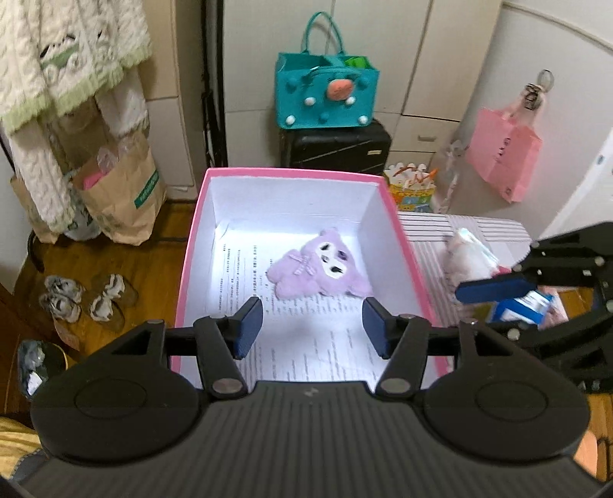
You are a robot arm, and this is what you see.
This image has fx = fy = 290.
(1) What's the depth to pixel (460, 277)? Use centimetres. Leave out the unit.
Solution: 33.8
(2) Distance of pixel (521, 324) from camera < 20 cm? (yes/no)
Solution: Yes
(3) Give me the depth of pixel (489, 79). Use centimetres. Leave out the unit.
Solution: 91.7
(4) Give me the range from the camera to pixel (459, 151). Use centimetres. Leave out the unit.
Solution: 114.6
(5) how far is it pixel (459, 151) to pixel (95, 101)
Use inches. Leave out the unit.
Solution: 61.1
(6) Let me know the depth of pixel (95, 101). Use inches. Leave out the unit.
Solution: 30.0
